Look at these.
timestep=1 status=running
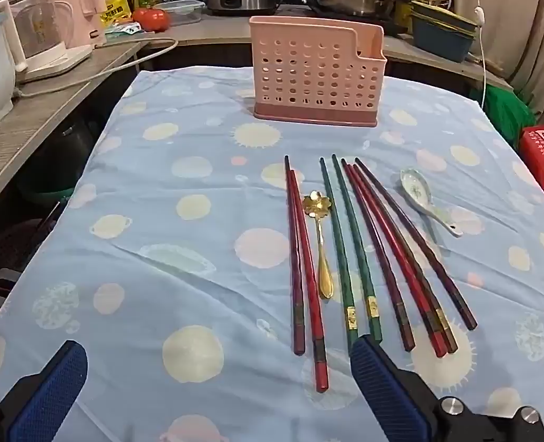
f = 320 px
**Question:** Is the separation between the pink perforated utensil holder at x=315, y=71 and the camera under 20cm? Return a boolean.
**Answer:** false

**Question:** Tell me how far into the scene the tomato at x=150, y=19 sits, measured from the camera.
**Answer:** The tomato at x=150, y=19 sits about 75.7cm away.

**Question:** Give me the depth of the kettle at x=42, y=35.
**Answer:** Looks like 45.9cm.

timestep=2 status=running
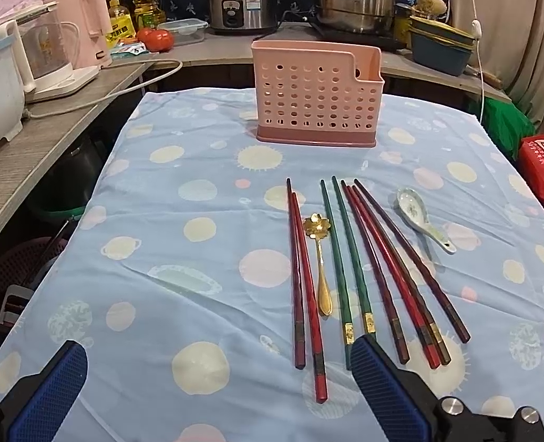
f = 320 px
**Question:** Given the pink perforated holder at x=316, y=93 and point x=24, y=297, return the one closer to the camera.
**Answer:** The closer one is the pink perforated holder at x=316, y=93.

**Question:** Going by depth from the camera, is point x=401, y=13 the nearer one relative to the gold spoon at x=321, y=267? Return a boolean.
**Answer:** false

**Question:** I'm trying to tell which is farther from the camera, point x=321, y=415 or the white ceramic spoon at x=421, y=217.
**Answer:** My answer is the white ceramic spoon at x=421, y=217.

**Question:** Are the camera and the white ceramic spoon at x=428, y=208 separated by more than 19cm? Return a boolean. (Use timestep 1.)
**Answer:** true

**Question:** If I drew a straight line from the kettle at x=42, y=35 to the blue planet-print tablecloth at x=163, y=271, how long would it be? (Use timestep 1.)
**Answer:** I'd say 60.0cm.

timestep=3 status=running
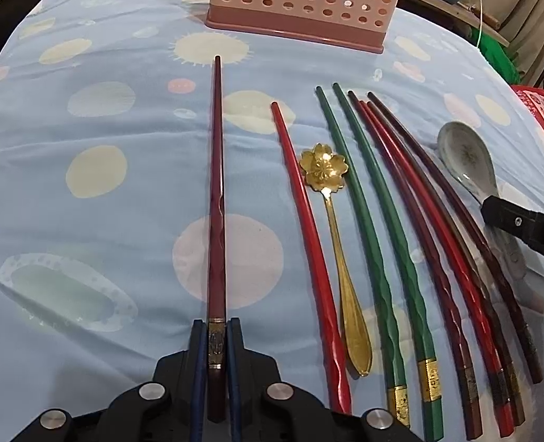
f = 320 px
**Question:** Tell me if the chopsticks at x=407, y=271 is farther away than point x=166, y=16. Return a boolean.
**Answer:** false

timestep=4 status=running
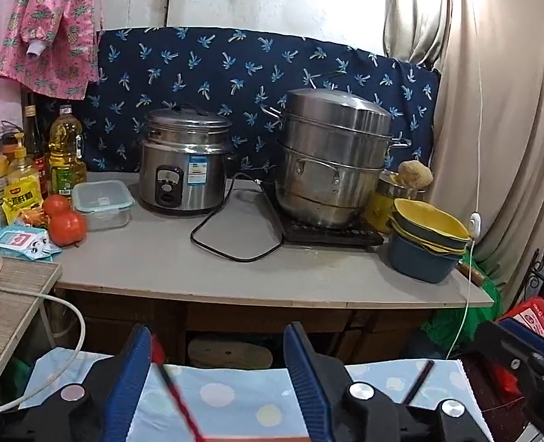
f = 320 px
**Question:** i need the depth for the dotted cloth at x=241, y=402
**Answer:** 39.7cm from the camera.

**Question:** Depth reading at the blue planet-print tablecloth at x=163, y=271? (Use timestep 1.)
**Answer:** Approximately 26.3cm.

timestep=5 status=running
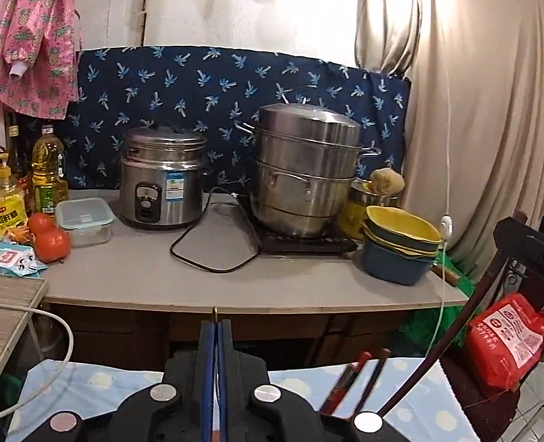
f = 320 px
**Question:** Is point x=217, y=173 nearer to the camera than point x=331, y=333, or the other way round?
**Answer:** Point x=331, y=333.

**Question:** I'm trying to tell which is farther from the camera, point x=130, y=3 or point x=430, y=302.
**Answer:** I'd go with point x=130, y=3.

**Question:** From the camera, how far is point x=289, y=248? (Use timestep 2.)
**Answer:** I'd say 32.2cm.

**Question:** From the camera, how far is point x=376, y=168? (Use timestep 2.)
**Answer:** It's 42.9cm away.

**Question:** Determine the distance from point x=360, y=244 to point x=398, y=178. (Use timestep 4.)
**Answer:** About 28.3cm.

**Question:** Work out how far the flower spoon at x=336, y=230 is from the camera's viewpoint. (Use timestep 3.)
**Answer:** 16.0cm from the camera.

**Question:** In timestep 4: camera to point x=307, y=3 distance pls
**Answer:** That's 97.2cm.

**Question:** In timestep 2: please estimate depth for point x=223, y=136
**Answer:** I'd say 49.4cm.

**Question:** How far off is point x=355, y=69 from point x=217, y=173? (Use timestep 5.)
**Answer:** About 63.4cm, straight-line.

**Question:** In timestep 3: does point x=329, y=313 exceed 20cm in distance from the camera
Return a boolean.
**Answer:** false

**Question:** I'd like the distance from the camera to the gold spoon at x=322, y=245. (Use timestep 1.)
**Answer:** It's about 29.2cm away.

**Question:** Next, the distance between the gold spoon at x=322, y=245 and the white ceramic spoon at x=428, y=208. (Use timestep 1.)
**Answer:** About 14.2cm.

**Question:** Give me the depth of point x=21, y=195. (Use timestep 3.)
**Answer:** The camera is 13.5cm from point x=21, y=195.

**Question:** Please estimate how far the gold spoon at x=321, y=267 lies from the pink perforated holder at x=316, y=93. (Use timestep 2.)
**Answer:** I get 24.8cm.

